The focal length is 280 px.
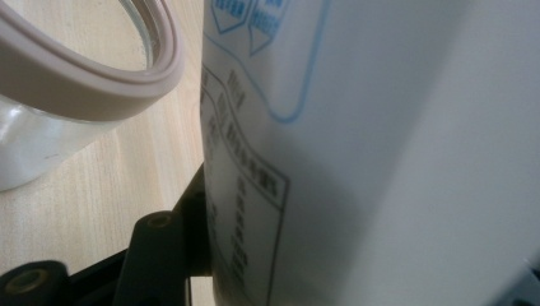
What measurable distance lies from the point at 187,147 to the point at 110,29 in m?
0.103

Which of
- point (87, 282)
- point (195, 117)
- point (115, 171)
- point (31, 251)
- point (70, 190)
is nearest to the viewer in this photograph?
point (87, 282)

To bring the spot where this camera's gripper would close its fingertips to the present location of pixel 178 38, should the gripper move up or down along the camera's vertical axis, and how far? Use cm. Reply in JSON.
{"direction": "up", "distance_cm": 5.0}

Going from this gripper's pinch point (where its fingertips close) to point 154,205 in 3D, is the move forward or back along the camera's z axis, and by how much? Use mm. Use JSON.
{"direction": "forward", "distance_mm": 70}

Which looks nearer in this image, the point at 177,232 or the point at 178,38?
the point at 177,232

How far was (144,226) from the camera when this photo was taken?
0.076 m

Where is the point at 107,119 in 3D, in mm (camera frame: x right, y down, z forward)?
(-49, -10, 83)

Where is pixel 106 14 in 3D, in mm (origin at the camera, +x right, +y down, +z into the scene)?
(-122, -103, 205)

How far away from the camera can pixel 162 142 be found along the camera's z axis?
20.9 centimetres

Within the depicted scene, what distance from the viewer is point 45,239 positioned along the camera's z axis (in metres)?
0.123

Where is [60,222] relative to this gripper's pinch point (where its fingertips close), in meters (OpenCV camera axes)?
(-0.108, 0.027, 0.018)

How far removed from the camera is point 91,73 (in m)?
0.066

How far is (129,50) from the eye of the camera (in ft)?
0.697

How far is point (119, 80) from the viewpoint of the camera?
0.239 feet

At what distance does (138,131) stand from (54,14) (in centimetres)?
8.4

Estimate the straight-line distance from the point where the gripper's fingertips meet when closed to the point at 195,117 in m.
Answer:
0.167

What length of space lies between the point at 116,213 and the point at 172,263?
0.114 m

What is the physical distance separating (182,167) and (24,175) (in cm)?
10.4

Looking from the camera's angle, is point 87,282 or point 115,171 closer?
point 87,282

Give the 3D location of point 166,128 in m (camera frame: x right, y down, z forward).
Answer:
(-0.081, -0.019, 0.217)

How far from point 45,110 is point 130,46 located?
0.172m

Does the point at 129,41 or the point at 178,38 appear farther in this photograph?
the point at 129,41

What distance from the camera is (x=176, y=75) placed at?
3.90 inches

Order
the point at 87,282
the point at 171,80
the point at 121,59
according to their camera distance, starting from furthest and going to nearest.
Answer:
the point at 121,59 > the point at 171,80 > the point at 87,282

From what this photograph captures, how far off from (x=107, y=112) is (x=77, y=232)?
0.296ft

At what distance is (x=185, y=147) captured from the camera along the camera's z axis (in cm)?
22.9

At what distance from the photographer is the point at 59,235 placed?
0.129 meters
